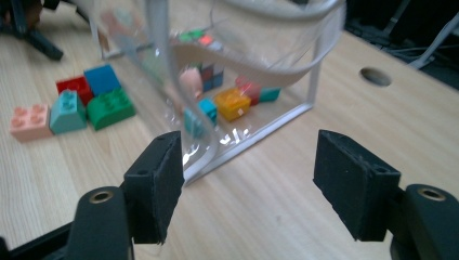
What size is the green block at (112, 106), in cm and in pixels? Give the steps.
Physical size ≈ 4.7 cm
Endpoints: (89, 116), (129, 100)
Apparent size = √((129 - 89)² + (116 - 100)²) = 43 px
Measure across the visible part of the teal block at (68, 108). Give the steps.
Physical size ≈ 4.5 cm
Endpoints: (68, 90), (68, 131)
Apparent size = 131 - 90 = 41 px
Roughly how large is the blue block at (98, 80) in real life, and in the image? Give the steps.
Physical size ≈ 2.9 cm
Endpoints: (90, 85), (113, 73)
Apparent size = √((113 - 90)² + (85 - 73)²) = 26 px
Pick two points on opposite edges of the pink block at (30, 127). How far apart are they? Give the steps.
Physical size ≈ 3.3 cm
Endpoints: (27, 109), (32, 139)
Apparent size = √((32 - 27)² + (139 - 109)²) = 30 px
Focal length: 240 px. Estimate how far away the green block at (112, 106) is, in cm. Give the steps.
Depth = focal length × physical size / apparent size = 240 × 4.7 / 43 = 26.2 cm
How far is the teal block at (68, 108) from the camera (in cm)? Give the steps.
Depth = focal length × physical size / apparent size = 240 × 4.5 / 41 = 26.3 cm
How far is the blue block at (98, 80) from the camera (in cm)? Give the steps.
Depth = focal length × physical size / apparent size = 240 × 2.9 / 26 = 26.8 cm
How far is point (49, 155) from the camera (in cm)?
23.9
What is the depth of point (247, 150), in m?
0.266
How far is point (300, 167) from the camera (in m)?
0.258
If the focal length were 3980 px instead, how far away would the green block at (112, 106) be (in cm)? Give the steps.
Depth = focal length × physical size / apparent size = 3980 × 4.7 / 43 = 435.0 cm
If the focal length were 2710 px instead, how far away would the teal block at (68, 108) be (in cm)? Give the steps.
Depth = focal length × physical size / apparent size = 2710 × 4.5 / 41 = 297.4 cm
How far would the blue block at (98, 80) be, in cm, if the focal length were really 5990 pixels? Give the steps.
Depth = focal length × physical size / apparent size = 5990 × 2.9 / 26 = 668.1 cm
